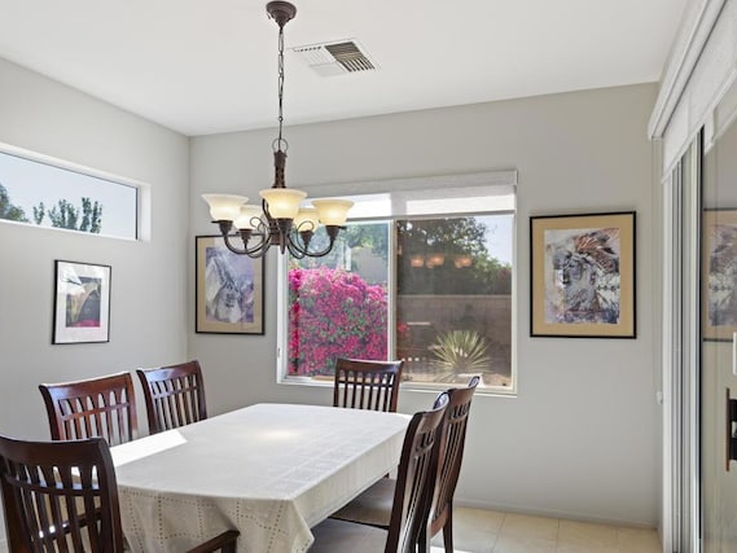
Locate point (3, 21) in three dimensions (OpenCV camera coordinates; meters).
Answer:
(-1.70, -1.19, 2.80)

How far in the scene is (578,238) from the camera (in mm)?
3584

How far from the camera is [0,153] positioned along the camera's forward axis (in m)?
3.32

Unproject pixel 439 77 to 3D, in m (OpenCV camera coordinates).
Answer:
(0.41, -1.16, 3.43)

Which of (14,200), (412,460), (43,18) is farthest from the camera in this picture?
(14,200)

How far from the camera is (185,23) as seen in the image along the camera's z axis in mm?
2796

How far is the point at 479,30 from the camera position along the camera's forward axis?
112 inches

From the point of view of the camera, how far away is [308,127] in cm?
434

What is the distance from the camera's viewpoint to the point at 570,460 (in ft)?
11.7

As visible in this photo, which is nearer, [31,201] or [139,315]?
[31,201]

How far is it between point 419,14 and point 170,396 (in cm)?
221

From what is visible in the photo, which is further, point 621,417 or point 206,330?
point 206,330

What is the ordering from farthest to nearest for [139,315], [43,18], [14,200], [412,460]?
[139,315]
[14,200]
[43,18]
[412,460]

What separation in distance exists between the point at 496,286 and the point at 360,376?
3.67ft

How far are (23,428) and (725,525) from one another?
3.40 metres

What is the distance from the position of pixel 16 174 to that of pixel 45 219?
0.31m

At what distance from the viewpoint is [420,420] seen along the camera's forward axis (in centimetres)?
176

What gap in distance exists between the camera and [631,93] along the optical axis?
3511mm

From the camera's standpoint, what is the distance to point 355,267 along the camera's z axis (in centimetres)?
428

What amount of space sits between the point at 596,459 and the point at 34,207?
3657 millimetres

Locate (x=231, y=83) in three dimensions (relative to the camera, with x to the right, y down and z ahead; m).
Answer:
(-0.82, -1.16, 3.57)

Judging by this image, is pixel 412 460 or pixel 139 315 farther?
pixel 139 315

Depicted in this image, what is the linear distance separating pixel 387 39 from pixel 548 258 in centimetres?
164
